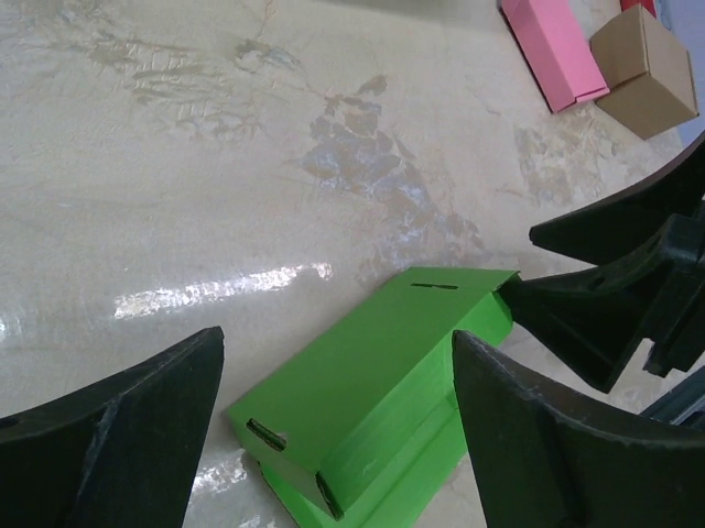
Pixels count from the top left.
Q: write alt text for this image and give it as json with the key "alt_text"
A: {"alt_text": "black robot grippers around a green cardboard box on a worn, glossy beige surface, with other boxes in the corner"}
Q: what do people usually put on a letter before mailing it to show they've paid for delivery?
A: a postage stamp
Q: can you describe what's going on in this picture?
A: a green cardboard box lies tilted on a shiny, worn surface, with black gripper fingers around it. another black gripper reaches in from the right and is at the far end of the box. a few more boxes, including a pink one and a brown one, sit in the top right corner.
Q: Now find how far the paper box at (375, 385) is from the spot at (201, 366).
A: About 83mm, straight-line.
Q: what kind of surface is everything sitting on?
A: a shiny, pale beige surface with worn patches
